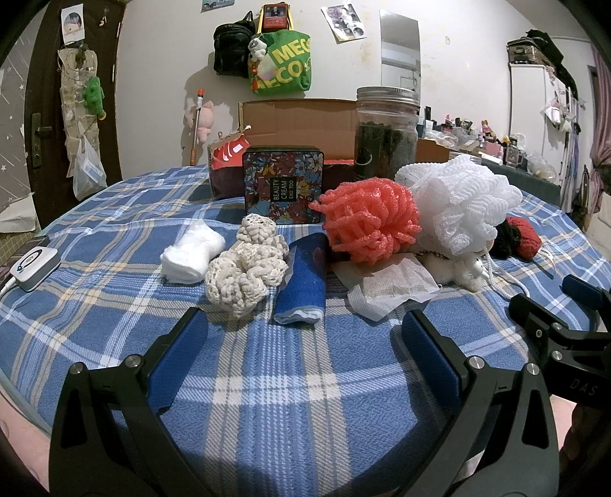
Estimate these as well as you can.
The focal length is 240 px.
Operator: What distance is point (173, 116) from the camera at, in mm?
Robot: around 1124 millimeters
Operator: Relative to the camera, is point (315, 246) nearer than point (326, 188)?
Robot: yes
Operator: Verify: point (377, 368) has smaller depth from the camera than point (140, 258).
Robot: yes
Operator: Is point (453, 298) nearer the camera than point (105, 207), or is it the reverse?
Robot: point (453, 298)
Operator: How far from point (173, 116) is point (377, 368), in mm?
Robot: around 1561 millimeters
